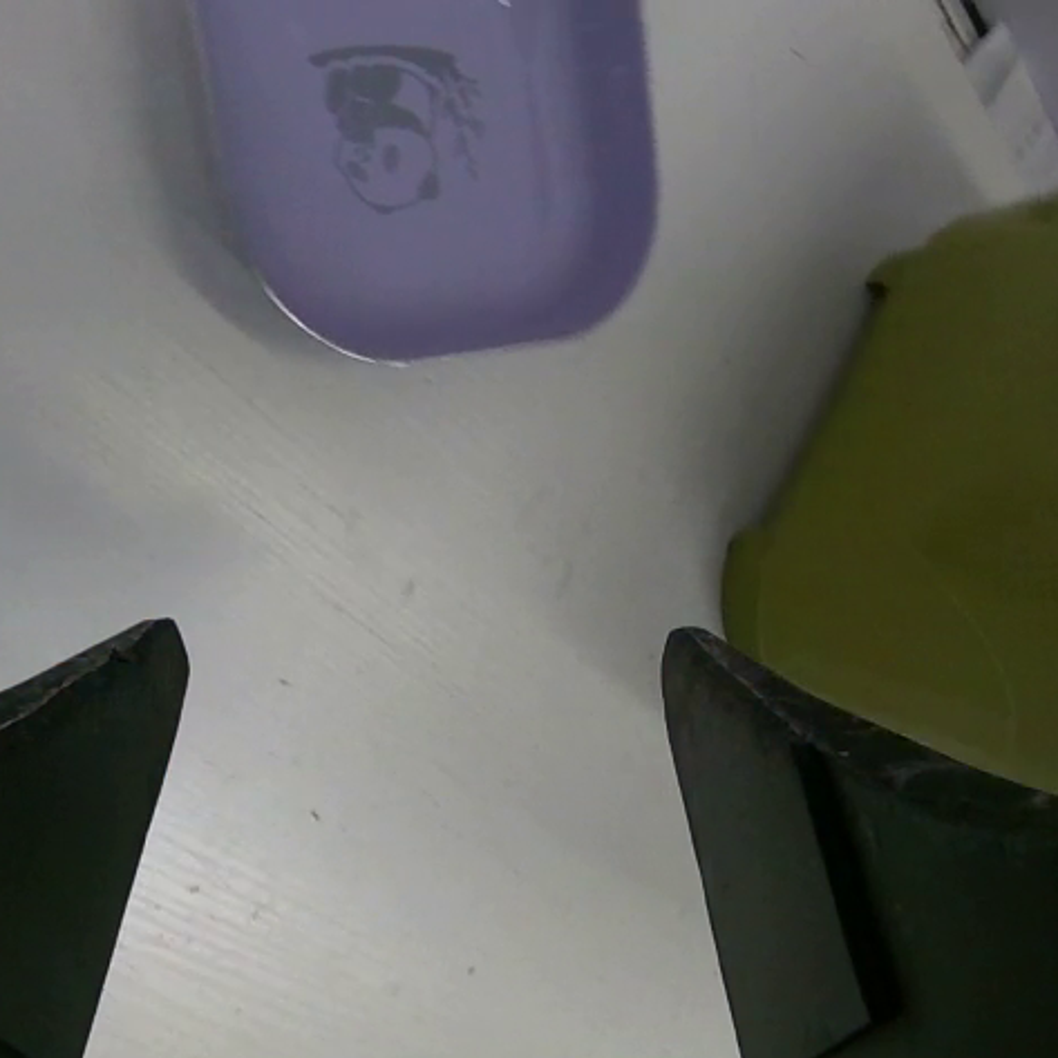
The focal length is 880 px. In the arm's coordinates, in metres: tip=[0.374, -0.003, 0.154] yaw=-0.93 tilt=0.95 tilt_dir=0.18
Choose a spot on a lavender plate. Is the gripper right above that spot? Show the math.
Lavender plate: at (439, 168)
Going straight down, the gripper lands at: (206, 575)
Error right in the picture ≈ 0.074 m
Error up in the picture ≈ 0.128 m
Picture right, in the arm's axes = (cos(yaw), sin(yaw)) = (cos(-0.93), sin(-0.93)) = (0.598, -0.802)
Picture up, in the arm's axes = (-sin(yaw), cos(yaw)) = (0.802, 0.598)
Move = error right * picture right + error up * picture up = 0.074 * (0.598, -0.802) + 0.128 * (0.802, 0.598) = (0.147, 0.017) m
Goal = tip + move = (0.374, -0.003) + (0.147, 0.017) = (0.521, 0.014) m
Length of the move = sqrt(0.147^2 + 0.017^2) = 0.148 m
Lined up (within 0.02 m)? 0.148 >= 0.02, so no
